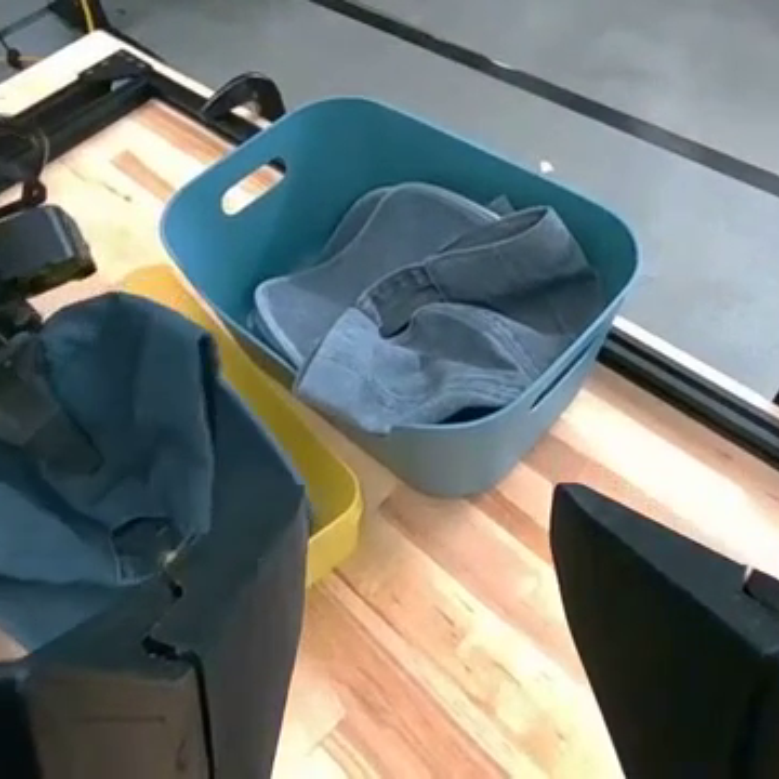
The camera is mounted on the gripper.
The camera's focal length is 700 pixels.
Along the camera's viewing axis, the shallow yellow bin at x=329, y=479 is forty-two centimetres out.
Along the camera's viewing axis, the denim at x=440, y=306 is forty-four centimetres out.
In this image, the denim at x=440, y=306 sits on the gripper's right.
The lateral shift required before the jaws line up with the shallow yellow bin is four centimetres left.
